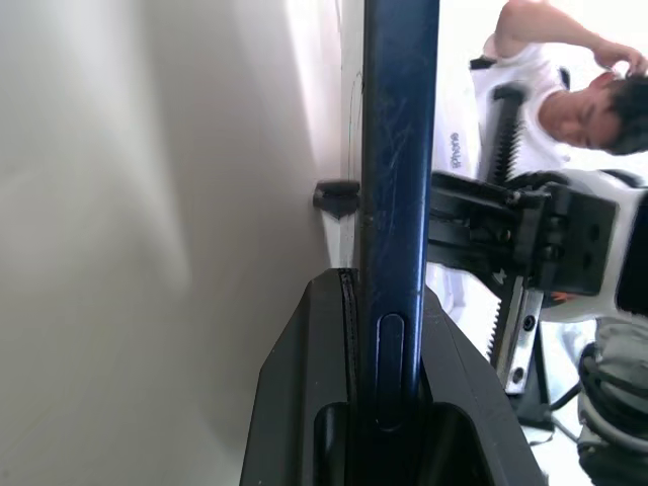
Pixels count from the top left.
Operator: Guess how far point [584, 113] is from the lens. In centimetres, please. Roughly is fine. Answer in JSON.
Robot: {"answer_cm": 91}
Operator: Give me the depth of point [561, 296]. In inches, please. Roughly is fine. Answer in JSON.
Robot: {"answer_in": 6}
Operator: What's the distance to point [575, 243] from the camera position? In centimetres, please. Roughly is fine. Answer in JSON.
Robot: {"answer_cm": 13}
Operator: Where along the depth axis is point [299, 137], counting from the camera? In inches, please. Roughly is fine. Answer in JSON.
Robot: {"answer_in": 6}
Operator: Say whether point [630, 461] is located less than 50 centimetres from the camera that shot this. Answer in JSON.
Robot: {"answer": true}
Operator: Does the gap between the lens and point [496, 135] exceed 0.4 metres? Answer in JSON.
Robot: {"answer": false}
